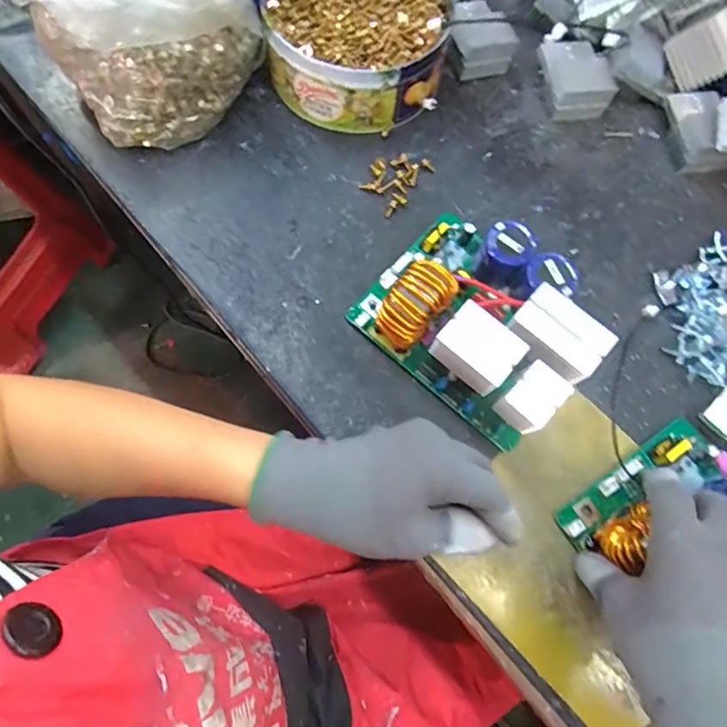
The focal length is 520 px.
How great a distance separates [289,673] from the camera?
429 millimetres

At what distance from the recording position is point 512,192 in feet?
1.41

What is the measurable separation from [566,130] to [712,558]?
0.36 m

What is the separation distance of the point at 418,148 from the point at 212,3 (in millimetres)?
181

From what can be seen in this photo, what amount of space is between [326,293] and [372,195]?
0.304 feet

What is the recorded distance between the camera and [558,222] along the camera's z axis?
1.388ft

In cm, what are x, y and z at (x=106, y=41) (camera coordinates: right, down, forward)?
(-17.2, -21.6, 35.1)

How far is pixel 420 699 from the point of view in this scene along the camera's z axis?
47.6cm

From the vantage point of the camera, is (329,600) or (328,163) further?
(329,600)

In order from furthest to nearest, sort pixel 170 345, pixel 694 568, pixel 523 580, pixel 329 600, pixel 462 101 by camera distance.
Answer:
1. pixel 170 345
2. pixel 329 600
3. pixel 462 101
4. pixel 523 580
5. pixel 694 568

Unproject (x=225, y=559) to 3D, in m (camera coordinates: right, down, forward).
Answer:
(-0.120, 0.171, 0.454)

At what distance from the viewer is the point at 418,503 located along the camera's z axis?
26.9 centimetres

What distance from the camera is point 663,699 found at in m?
0.23

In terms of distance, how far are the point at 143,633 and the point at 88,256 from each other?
1056mm

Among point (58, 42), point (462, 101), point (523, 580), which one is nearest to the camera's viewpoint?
point (523, 580)

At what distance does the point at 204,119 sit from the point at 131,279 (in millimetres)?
851

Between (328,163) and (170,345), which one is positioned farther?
(170,345)

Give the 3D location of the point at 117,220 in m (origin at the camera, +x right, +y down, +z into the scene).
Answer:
(-0.518, -0.301, 1.098)

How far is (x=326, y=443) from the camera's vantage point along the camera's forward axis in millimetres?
297

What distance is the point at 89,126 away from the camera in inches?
16.80

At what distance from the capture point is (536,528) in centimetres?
34.5

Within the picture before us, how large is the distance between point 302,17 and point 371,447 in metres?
0.34

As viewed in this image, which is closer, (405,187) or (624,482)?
(624,482)
